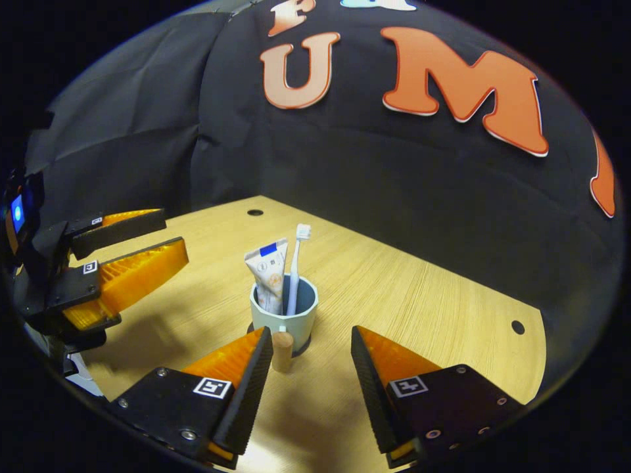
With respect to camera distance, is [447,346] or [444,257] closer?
[447,346]

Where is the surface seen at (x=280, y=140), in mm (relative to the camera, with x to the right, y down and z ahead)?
(-119, -390, 674)

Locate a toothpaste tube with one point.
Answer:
(268, 269)

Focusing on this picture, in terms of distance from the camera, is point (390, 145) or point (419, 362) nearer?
point (419, 362)

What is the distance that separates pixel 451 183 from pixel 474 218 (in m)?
0.121

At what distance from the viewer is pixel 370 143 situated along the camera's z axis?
1.697ft

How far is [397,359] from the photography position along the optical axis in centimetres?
8.9

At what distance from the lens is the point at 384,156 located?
51.4 cm

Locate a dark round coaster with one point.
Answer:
[251,327]

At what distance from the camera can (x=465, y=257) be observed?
19.13 inches

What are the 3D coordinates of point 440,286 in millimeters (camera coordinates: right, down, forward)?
(318, 141, 453)

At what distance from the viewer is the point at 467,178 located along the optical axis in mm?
413

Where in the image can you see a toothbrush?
(296,263)

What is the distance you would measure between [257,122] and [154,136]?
0.399 meters

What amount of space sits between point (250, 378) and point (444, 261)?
61.4cm

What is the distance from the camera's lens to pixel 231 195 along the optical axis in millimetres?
945

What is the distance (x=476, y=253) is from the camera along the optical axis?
1.505 ft

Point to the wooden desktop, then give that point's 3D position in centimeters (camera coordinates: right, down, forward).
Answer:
(445, 309), at (29.0, 17.9, 37.8)

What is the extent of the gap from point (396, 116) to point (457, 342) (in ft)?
1.992

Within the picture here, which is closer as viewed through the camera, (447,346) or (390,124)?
(447,346)

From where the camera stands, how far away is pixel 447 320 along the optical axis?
34.6 cm

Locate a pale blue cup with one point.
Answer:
[282, 321]

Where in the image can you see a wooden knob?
(282, 349)
